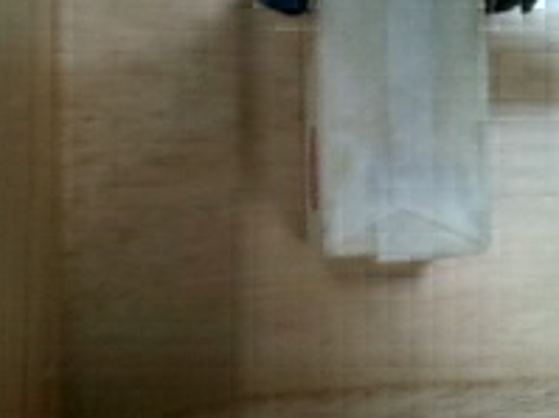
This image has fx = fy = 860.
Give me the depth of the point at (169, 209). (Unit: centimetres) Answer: 19.8 centimetres
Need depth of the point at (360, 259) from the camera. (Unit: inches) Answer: 7.7 inches
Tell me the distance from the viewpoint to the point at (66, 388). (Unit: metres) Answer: 0.198 metres
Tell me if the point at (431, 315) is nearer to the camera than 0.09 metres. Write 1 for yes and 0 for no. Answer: 0
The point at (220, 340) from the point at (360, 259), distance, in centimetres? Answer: 3.7 centimetres
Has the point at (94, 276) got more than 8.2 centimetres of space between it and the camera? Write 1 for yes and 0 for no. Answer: 1
